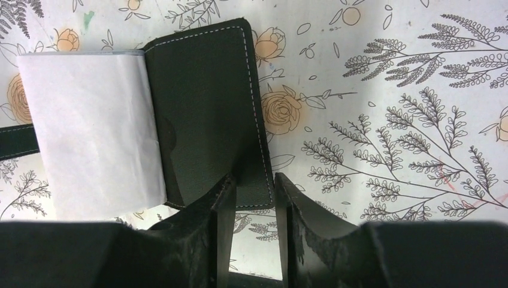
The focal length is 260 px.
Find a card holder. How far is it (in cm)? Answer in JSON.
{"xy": [203, 102], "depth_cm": 15.3}
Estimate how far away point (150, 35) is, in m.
0.164
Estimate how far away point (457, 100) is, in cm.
13.6
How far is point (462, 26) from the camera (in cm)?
12.9
